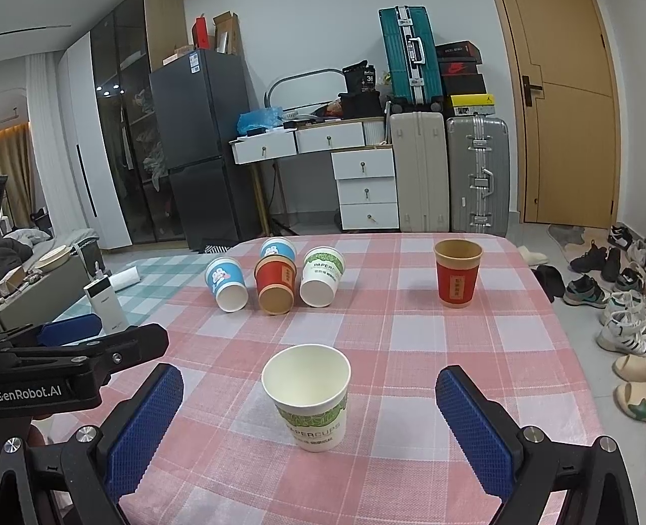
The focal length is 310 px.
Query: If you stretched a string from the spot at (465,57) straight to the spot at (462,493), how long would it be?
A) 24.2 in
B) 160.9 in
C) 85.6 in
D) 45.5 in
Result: C)
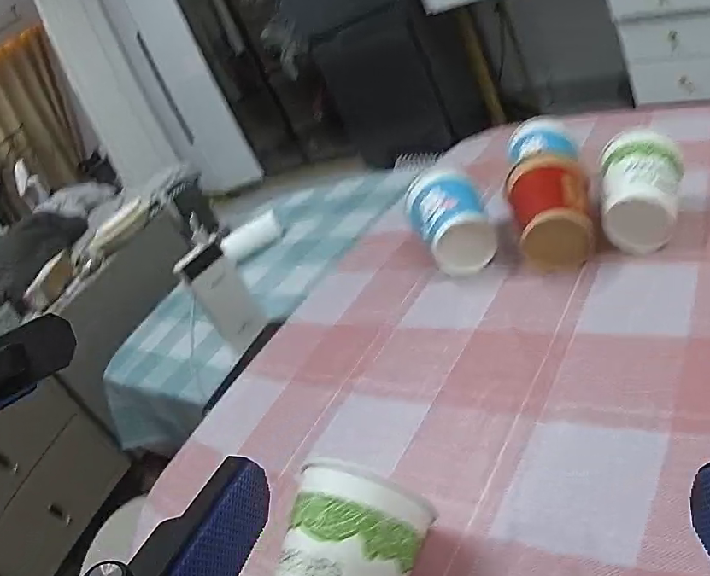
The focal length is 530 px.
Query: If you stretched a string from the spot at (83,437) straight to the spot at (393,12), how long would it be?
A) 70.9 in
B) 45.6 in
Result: A)
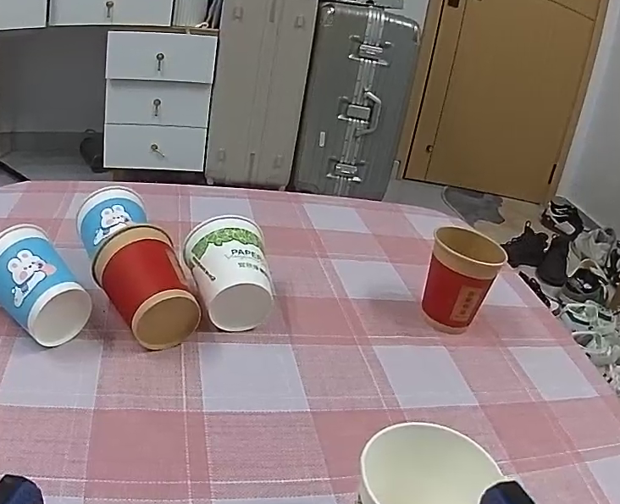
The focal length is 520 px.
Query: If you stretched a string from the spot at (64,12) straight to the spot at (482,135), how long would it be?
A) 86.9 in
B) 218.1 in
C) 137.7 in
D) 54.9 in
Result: A)
